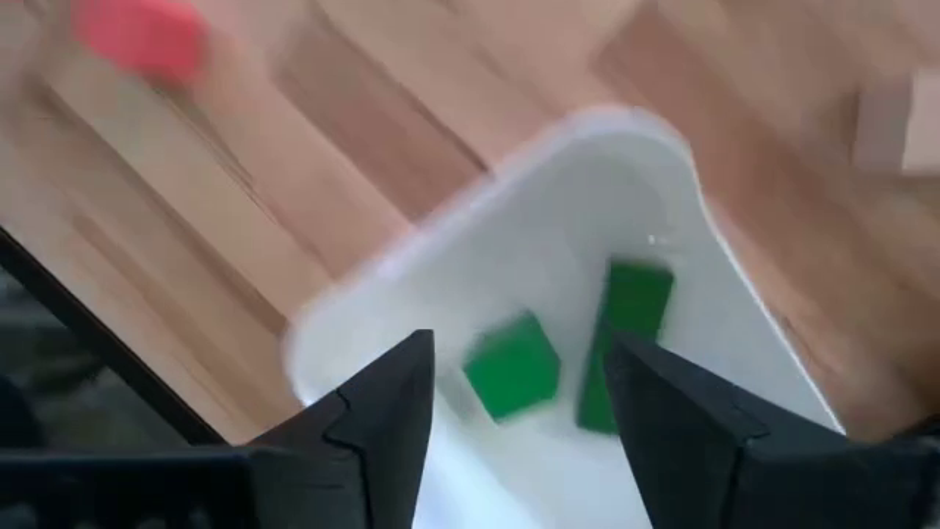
the green block at (510, 368) depth along approach from fingertips - 7.8 cm
EE-frame delta to the white plastic bin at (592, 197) - Right: 3.7 cm; up: 1.1 cm; forward: 10.3 cm
vertical aim offset for the green block at (510, 368), gripper frame - Down: 5.6 cm
